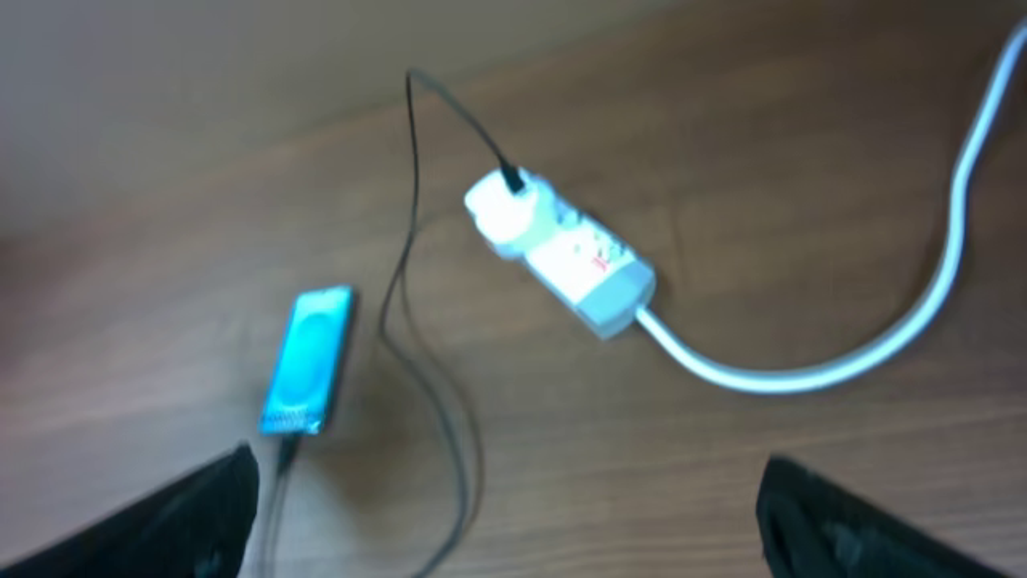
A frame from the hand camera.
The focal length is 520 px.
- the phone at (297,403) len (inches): 5.8
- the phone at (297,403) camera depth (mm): 461
